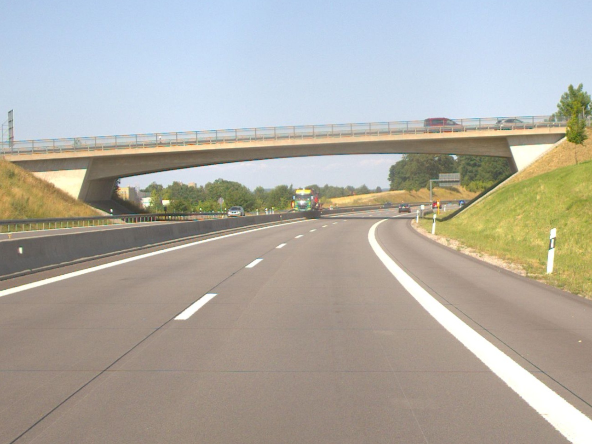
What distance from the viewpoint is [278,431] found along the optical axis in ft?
34.6

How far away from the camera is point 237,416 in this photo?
442 inches

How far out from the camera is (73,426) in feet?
35.2

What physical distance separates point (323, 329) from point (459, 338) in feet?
6.61

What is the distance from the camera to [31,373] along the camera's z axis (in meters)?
14.0

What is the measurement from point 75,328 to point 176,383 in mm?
6051

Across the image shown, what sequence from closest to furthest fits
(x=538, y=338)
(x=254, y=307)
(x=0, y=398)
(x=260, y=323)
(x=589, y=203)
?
(x=0, y=398), (x=538, y=338), (x=260, y=323), (x=254, y=307), (x=589, y=203)

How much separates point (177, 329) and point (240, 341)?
5.85 feet

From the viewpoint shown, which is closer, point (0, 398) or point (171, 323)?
point (0, 398)

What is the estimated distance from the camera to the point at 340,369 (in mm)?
14436

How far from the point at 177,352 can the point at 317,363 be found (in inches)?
65.9

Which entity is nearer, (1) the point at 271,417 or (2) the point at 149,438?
(2) the point at 149,438

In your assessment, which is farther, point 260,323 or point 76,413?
point 260,323

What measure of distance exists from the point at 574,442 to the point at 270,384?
12.5 feet

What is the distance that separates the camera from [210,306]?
2297 centimetres

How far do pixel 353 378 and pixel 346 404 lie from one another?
179 centimetres

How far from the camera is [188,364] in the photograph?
14.7 m

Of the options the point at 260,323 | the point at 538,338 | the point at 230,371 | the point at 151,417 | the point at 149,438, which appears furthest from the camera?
the point at 260,323

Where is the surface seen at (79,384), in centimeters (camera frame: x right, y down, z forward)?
(-181, 135, 1320)

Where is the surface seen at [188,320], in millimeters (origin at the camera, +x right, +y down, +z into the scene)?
(-1355, 1238, 19864)

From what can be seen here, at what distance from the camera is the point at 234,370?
1427 cm

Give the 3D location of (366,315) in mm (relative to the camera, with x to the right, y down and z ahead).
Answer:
(943, 1247, 21148)

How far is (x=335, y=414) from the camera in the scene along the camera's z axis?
1131 cm
